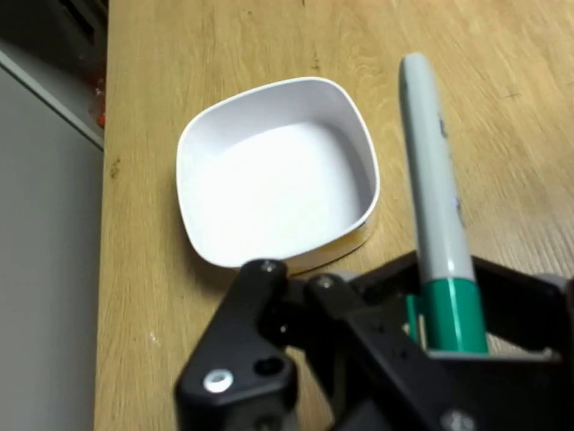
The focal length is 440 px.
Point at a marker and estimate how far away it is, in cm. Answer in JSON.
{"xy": [448, 306], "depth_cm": 12.3}
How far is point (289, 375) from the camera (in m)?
0.09
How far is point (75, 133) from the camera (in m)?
1.03
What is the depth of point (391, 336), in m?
0.09
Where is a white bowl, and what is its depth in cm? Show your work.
Position in the image: (278, 166)
Endpoints: (255, 88), (299, 271)
Span in pixels = √((299 − 255)² + (271 − 88)²) = 188 px
True span ≈ 18.0 cm
Depth = focal length × true span ÷ span in pixels = 440 × 18.0 ÷ 188 = 42.1 cm
